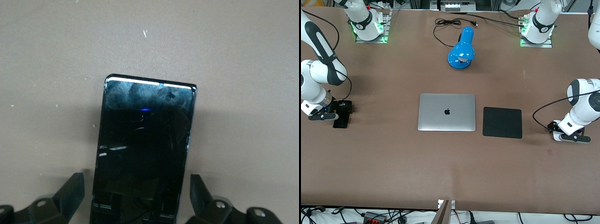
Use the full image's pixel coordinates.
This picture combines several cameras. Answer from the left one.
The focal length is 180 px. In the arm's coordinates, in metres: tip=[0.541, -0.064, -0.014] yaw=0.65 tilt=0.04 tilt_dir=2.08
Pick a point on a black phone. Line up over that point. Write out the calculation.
Black phone: at (145, 149)
Going straight down, the gripper lands at: (138, 178)
Offset right in the picture ~ 0.007 m
Offset up in the picture ~ 0.032 m
Picture right, in the arm's axes = (cos(yaw), sin(yaw)) = (cos(0.65), sin(0.65)) = (0.796, 0.605)
Picture up, in the arm's axes = (-sin(yaw), cos(yaw)) = (-0.605, 0.796)
Move = offset right * picture right + offset up * picture up = 0.007 * (0.796, 0.605) + 0.032 * (-0.605, 0.796) = (-0.014, 0.030) m
Target = tip + move = (0.541, -0.064) + (-0.014, 0.030) = (0.527, -0.034) m
Length of the move = sqrt((-0.014)**2 + 0.030**2) = 0.033 m
Lined up before moving (within 0.02 m)? 0.033 >= 0.02, so no
